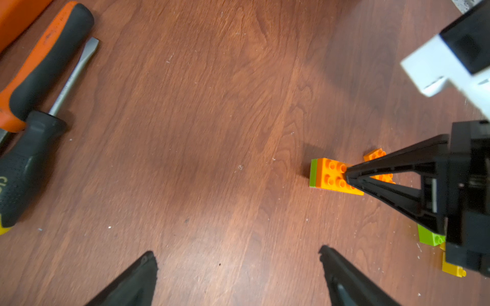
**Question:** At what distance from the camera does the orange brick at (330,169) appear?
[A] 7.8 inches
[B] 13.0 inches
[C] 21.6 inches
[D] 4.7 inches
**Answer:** [A] 7.8 inches

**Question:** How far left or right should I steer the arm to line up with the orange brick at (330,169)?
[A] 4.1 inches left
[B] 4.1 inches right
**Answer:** [B] 4.1 inches right

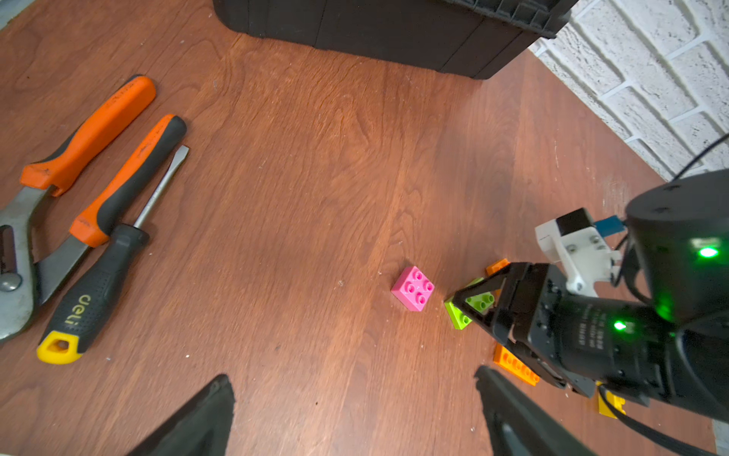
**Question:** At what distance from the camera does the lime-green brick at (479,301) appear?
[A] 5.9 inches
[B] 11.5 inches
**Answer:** [B] 11.5 inches

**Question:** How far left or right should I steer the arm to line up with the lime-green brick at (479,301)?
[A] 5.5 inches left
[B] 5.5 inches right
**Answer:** [B] 5.5 inches right

